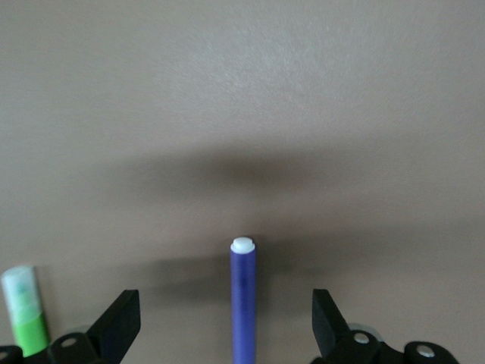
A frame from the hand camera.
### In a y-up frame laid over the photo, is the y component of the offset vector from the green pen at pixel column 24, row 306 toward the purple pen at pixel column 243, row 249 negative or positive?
Positive.

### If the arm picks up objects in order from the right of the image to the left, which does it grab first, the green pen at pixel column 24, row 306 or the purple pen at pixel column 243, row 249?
The purple pen.

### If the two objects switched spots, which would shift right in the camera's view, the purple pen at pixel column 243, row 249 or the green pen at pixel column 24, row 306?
The green pen.

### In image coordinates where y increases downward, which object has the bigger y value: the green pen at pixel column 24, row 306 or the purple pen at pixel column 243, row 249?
The green pen.

